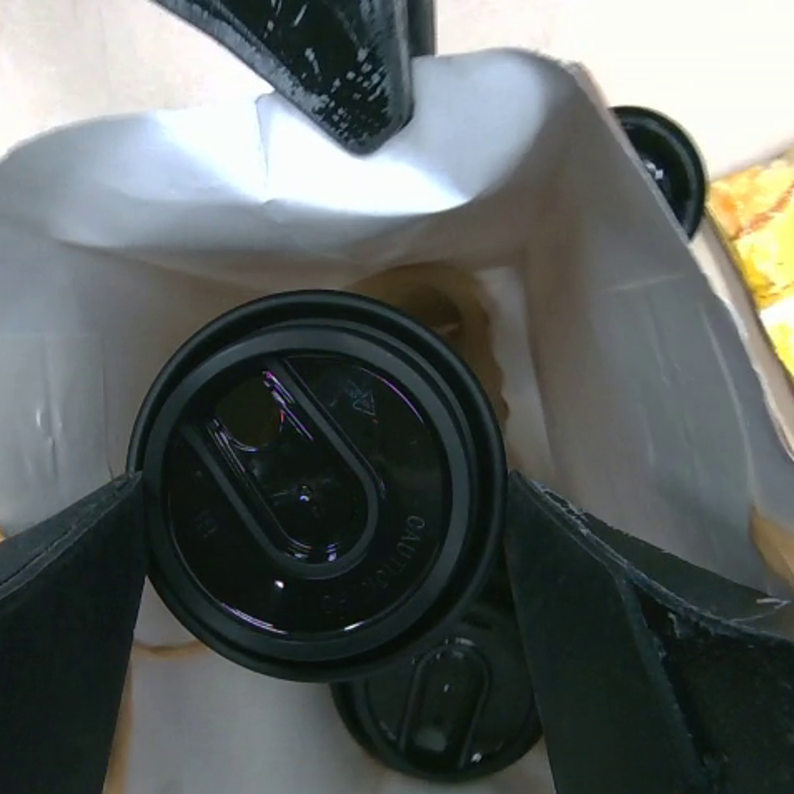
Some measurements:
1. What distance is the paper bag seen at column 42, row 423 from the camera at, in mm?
It's 133 millimetres away.
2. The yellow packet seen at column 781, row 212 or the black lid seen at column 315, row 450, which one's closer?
That would be the black lid.
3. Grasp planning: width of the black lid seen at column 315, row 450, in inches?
I'd estimate 3.0 inches.
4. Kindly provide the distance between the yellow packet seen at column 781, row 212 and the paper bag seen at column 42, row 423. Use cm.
Approximately 37.8 centimetres.
